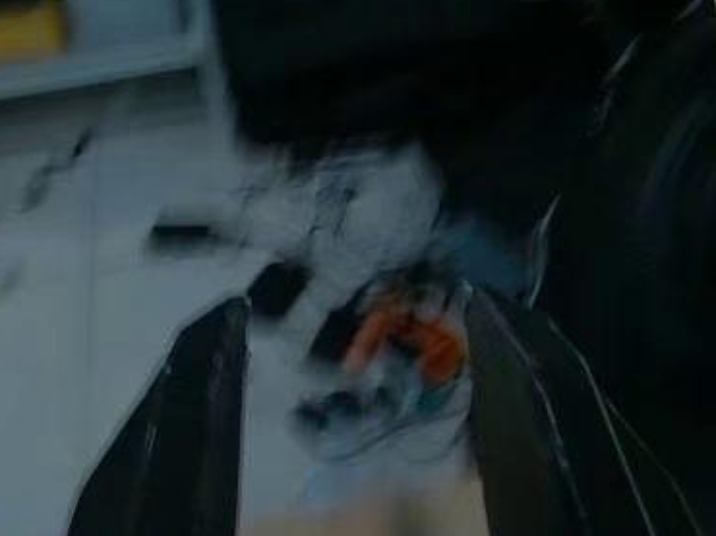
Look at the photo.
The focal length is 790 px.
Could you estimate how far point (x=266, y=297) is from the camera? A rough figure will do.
About 110 cm.
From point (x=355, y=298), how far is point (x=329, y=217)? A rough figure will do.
About 17 cm.
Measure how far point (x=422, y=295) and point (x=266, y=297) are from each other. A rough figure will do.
About 22 cm.
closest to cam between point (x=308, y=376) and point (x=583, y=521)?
Point (x=583, y=521).
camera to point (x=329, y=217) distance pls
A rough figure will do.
About 121 cm.
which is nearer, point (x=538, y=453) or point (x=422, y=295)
Point (x=538, y=453).
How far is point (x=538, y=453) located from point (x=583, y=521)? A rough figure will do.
About 1 cm.
